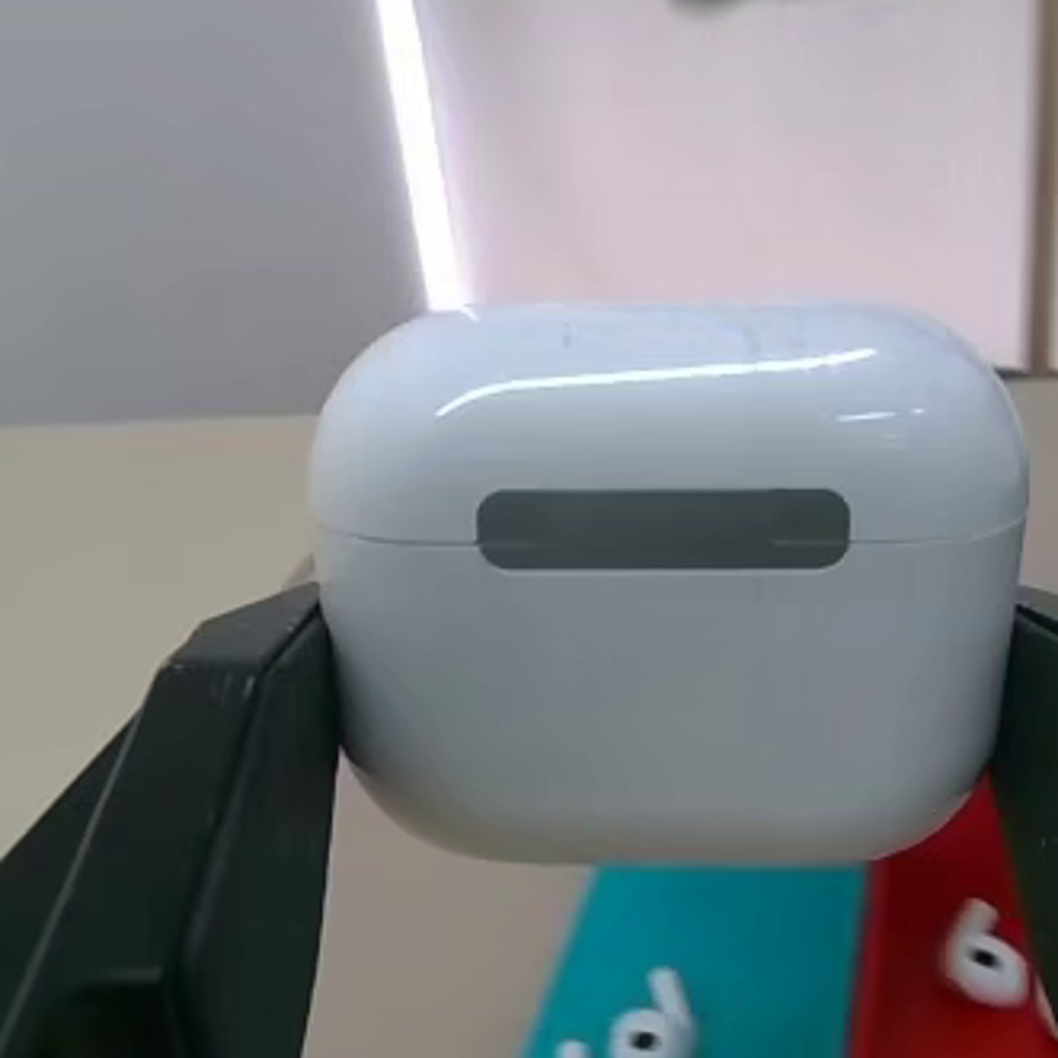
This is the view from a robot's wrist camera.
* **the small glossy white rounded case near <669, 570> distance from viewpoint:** 86 mm
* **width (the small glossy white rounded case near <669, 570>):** 48 mm
